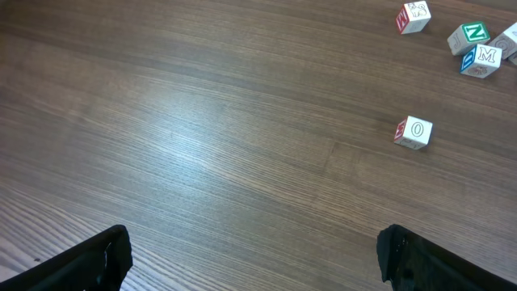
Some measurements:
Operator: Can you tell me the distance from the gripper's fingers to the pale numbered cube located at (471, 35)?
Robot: 44.4 cm.
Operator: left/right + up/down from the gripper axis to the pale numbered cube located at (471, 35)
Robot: Right by 29.8 cm and up by 5.2 cm.
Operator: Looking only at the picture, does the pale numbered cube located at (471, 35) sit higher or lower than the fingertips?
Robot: Higher.
